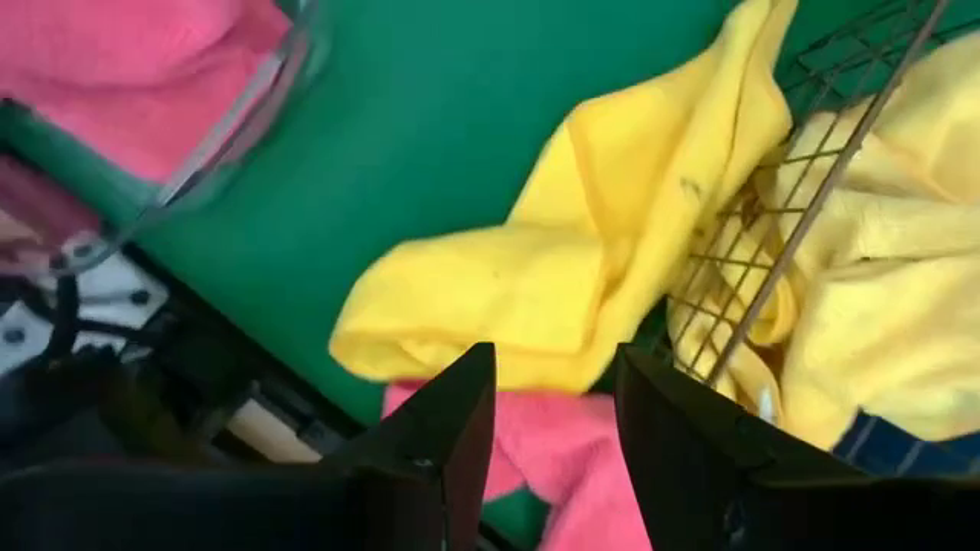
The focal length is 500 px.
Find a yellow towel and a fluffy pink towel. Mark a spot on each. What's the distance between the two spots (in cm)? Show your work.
Yellow towel: pixel (542, 283), depth: about 29.0 cm
Fluffy pink towel: pixel (556, 438), depth: about 29.9 cm
Difference in the image plane: about 9.4 cm
Depth difference = 29.9 - 29.0 = 0.9 cm
Distance = sqrt(difference in the image plane^2 + depth difference^2) = sqrt(9.4^2 + 0.9^2) = 9.4 cm
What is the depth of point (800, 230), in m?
0.221
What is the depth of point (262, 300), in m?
0.298
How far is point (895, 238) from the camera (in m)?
0.232
